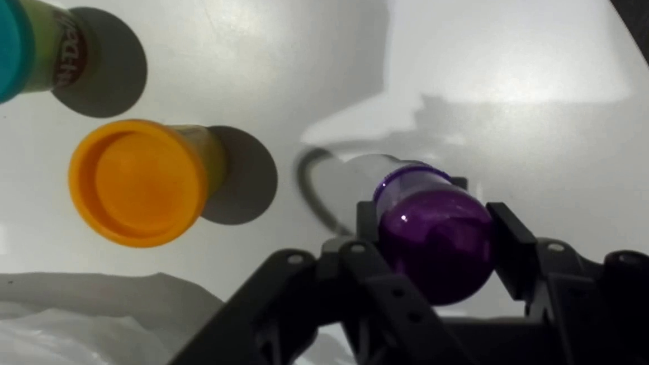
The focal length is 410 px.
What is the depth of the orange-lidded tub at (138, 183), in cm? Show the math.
Actual span ≈ 5.1 cm
Opposite edges: (138, 247), (153, 122)
Span in pixels = sqrt((153 - 138)^2 + (247 - 122)^2) = 126 px
Distance from the camera = focal length * actual span / span in pixels = 410 * 5.1 / 126 = 16.6 cm
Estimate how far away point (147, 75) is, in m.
0.202
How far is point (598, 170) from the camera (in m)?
0.209
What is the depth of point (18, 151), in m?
0.212
